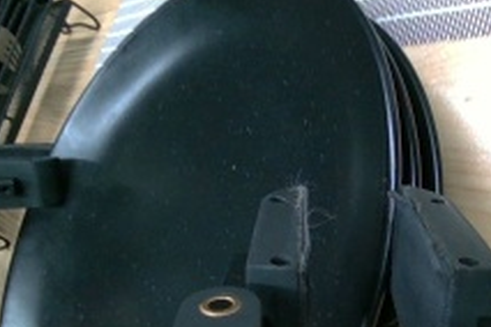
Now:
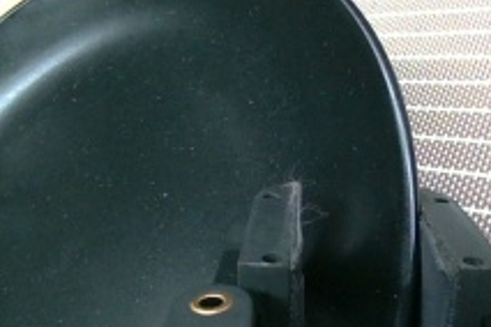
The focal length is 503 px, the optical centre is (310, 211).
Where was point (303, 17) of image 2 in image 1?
moved
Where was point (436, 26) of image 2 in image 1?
out of view
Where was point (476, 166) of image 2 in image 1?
out of view
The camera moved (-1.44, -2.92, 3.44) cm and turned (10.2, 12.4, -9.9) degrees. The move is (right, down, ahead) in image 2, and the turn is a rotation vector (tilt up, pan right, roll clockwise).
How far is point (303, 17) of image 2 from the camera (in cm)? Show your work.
Same point in image 1: it moved, so can't triangulate
Depth ≈ 13.4 cm
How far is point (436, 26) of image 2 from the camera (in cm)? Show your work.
Same point in image 1: out of view, so can't triangulate
Depth ≈ 19.9 cm
